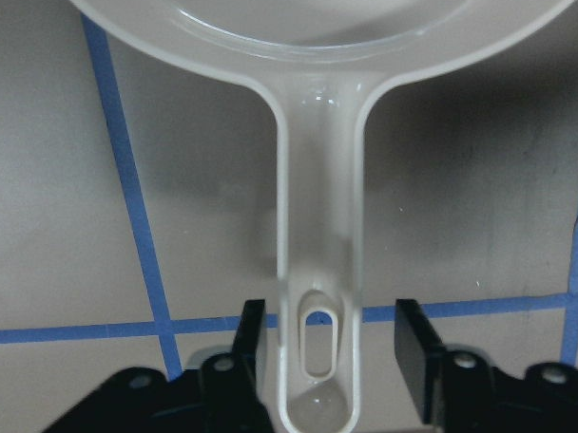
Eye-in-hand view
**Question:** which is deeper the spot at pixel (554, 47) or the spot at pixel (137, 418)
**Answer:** The spot at pixel (554, 47).

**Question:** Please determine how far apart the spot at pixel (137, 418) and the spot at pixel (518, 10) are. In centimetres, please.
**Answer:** 18.8 centimeters.

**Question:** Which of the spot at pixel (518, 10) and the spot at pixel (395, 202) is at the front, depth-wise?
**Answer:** The spot at pixel (518, 10).

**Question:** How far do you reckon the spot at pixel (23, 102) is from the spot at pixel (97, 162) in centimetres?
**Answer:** 4.4 centimeters.

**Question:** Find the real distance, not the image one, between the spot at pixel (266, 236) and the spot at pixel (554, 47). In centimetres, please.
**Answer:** 16.6 centimeters.

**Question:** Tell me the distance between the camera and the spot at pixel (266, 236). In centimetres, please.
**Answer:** 24.0 centimeters.

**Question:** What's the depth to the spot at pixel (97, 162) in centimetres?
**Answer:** 22.8 centimeters.

